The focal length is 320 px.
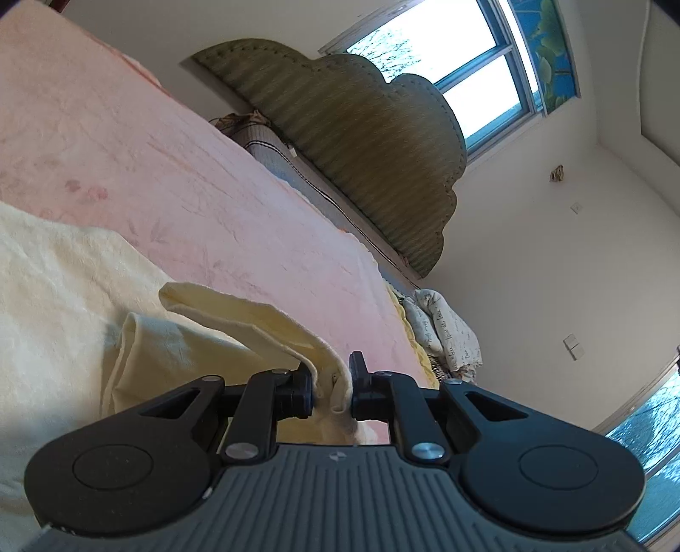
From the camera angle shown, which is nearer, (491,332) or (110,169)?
(110,169)

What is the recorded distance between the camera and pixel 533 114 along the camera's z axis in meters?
1.612

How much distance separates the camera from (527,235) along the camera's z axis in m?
2.089

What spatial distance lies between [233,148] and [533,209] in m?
2.354

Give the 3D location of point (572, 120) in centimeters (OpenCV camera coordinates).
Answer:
(181.5, -127.4, 167.0)

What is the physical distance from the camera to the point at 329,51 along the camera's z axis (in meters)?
1.163

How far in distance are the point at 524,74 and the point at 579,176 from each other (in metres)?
1.082

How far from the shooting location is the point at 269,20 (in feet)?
3.211

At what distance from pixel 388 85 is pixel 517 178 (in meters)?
1.295

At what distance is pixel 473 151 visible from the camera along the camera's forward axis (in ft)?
5.855

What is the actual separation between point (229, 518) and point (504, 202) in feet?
8.296

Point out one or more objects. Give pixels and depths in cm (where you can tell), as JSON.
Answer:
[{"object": "patterned pillow", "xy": [446, 336], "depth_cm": 110.9}, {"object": "cream pants", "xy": [55, 297]}, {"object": "green scalloped headboard", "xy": [361, 140], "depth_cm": 149.6}, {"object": "pink bedspread", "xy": [170, 170], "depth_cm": 37.6}]

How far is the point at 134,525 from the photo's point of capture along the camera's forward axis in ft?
0.114

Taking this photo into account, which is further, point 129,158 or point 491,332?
point 491,332

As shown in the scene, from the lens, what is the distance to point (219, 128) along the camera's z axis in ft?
3.747

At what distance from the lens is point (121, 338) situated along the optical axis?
18.5 cm

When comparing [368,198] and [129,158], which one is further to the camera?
[368,198]

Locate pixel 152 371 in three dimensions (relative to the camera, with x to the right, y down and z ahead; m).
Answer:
(-0.116, 0.054, 0.174)
